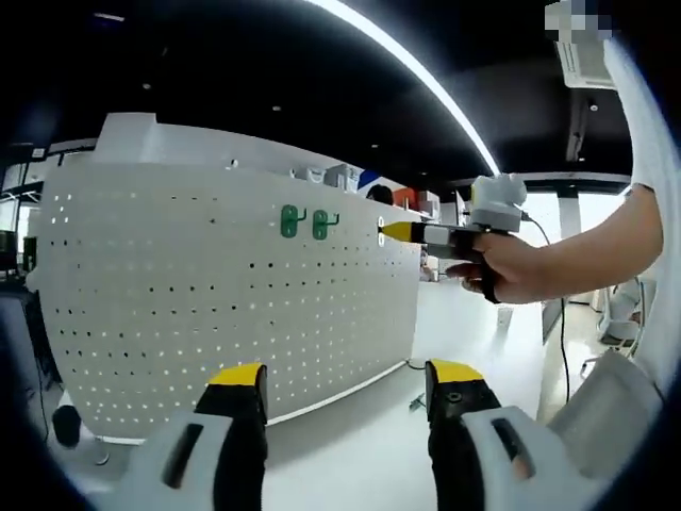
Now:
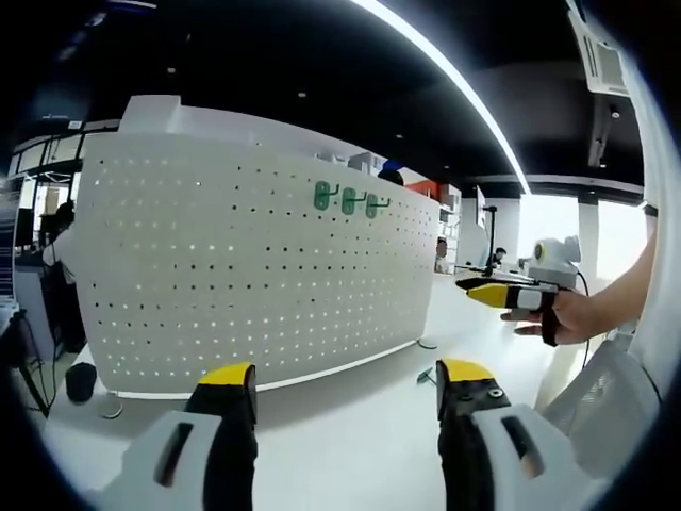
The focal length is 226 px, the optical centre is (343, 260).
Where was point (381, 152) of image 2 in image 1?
[357, 163]
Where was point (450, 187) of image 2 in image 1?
[428, 194]
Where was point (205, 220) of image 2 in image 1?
[165, 259]
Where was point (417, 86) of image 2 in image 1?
[391, 95]
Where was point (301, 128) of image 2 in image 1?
[277, 143]
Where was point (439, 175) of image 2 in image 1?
[417, 182]
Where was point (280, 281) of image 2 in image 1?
[251, 319]
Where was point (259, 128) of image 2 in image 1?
[234, 144]
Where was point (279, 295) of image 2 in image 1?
[252, 334]
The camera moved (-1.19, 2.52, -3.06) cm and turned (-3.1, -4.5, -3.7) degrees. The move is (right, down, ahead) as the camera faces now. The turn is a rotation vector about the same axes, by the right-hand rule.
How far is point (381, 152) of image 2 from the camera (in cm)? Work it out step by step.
Match in image 1: (357, 163)
Lens distortion: too large to triangulate
Depth ≈ 355.5 cm
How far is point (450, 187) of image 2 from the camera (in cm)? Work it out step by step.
Match in image 1: (428, 194)
Lens distortion: too large to triangulate
Depth ≈ 431.6 cm
